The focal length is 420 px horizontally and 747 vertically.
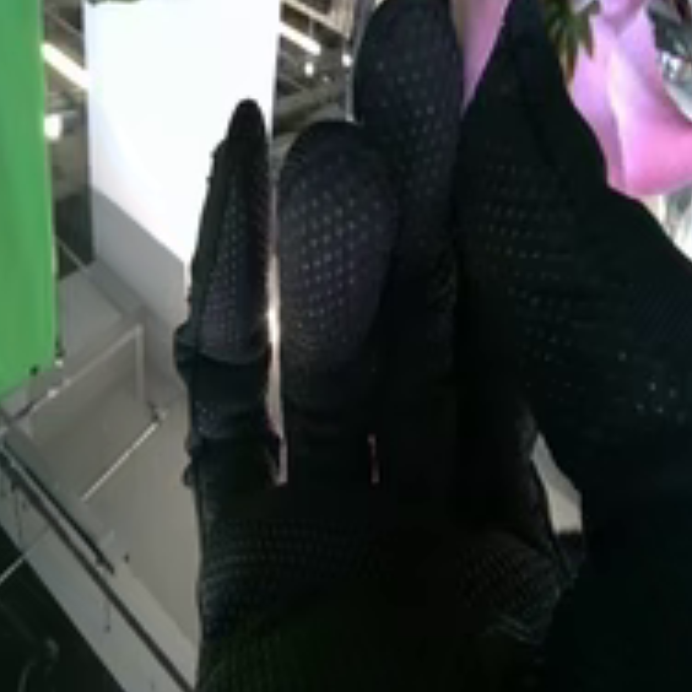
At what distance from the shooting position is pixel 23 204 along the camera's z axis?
1.04 m

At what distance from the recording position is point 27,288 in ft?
3.70

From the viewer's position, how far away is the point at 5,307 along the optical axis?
109.8 cm

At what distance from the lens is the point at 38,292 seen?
3.800 feet

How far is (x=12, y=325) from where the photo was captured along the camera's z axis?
113.0cm
